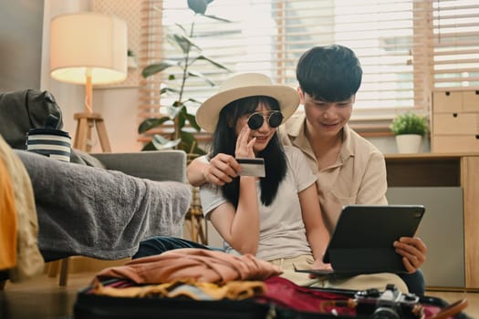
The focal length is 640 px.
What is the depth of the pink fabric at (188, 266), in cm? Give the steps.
Opposite edges: (96, 274), (281, 271)
Actual span ≈ 30.9 cm
Span in the image = √((281 - 96)² + (274 - 271)²) = 185 px
Depth = focal length × actual span / span in the image = 640 × 30.9 / 185 = 106.9 cm
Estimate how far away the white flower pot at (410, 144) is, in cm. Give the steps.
Opposite edges: (395, 142), (422, 142)
Actual span ≈ 13.8 cm
Span in the image = 422 - 395 = 27 px
Depth = focal length × actual span / span in the image = 640 × 13.8 / 27 = 327.1 cm
